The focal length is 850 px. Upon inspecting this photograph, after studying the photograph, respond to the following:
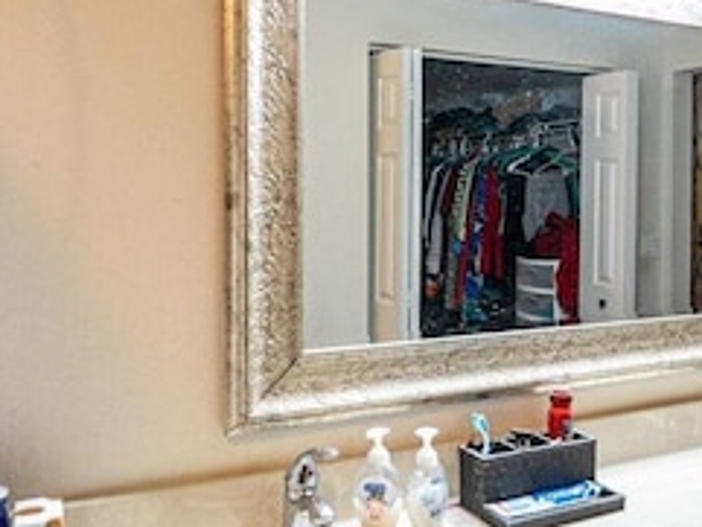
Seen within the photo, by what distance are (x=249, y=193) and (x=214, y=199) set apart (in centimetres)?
5

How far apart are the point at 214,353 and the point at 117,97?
381 mm

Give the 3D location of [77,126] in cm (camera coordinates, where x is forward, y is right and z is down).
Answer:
(121, -35, -19)

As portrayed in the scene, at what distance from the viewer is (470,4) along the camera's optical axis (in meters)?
1.40

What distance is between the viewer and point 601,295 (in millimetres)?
1524

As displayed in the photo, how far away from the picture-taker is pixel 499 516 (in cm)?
128

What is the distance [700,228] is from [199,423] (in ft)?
3.26

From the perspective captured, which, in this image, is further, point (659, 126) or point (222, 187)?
point (659, 126)

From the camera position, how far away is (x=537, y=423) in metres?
1.49

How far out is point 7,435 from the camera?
1.21 meters

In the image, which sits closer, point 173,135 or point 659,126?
point 173,135

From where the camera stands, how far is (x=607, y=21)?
150 cm

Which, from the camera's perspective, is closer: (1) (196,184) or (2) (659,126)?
(1) (196,184)

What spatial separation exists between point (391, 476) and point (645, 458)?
0.55m

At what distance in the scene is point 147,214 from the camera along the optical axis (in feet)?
4.09

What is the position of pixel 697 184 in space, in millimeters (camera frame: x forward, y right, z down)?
(1600, 688, -155)

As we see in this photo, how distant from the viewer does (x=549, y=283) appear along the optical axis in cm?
149

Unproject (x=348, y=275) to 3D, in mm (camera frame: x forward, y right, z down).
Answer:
(1350, 3, 15)

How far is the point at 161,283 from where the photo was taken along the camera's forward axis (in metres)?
1.26

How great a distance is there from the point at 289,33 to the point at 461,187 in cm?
37

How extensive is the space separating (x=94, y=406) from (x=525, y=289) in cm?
69
